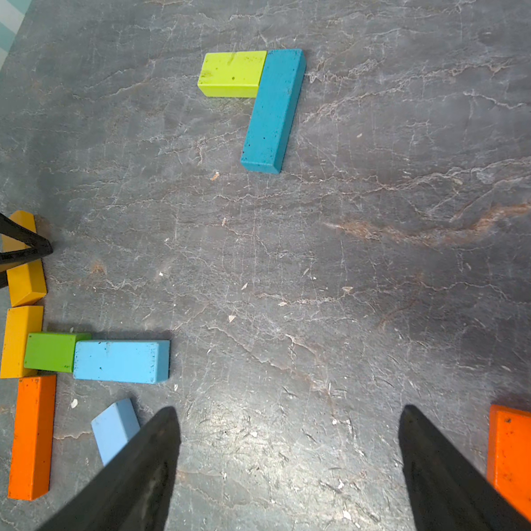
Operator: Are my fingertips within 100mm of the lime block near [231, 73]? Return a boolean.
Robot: false
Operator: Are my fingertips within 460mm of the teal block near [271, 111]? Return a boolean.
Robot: true
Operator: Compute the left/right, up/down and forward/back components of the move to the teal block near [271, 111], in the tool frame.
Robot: left: 16mm / up: 80mm / forward: 190mm
